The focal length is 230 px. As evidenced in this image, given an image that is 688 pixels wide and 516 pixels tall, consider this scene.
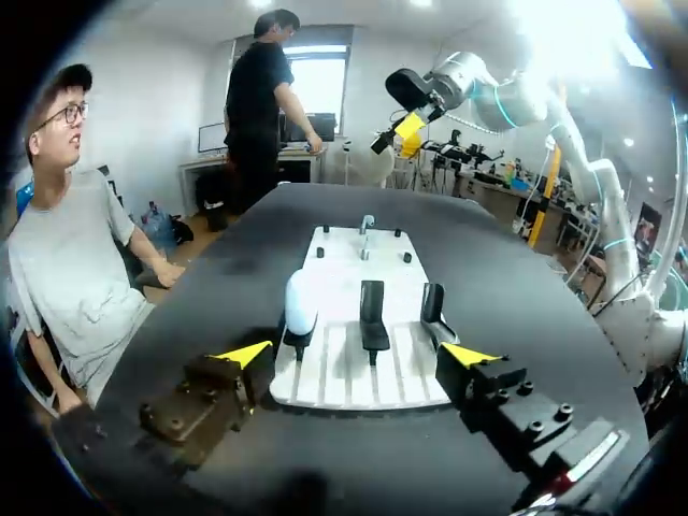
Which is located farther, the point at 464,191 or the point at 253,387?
the point at 464,191

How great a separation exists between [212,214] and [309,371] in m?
2.237

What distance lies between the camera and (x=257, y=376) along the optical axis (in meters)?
0.083

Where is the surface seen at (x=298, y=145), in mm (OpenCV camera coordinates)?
(-614, -1292, 2204)

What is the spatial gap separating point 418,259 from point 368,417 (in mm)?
232

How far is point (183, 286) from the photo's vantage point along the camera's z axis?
23.7cm

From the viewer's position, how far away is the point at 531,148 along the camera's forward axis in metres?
2.137

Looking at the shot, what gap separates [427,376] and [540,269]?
37.1 cm

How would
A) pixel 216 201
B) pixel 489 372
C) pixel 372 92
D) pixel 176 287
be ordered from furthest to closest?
1. pixel 372 92
2. pixel 216 201
3. pixel 176 287
4. pixel 489 372

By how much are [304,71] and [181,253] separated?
99.06 inches

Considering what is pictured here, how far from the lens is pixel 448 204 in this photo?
619 millimetres

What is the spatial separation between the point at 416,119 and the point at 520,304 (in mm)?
293

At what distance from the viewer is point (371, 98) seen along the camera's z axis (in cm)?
215.4

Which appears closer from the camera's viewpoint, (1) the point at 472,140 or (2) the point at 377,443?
(2) the point at 377,443

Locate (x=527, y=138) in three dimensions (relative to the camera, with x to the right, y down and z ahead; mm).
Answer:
(2401, -1731, 2079)

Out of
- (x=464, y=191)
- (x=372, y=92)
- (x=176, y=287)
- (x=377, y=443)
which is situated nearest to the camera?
(x=377, y=443)

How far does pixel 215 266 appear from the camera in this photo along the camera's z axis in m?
0.281

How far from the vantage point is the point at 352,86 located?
6.845ft

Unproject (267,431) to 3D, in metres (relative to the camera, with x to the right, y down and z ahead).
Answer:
(-0.061, 0.118, 0.117)

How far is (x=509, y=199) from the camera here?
1.342 meters

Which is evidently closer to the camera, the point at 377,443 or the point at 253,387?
the point at 253,387

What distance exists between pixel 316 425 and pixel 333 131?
2.535 metres

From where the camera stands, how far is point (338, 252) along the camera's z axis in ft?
1.049
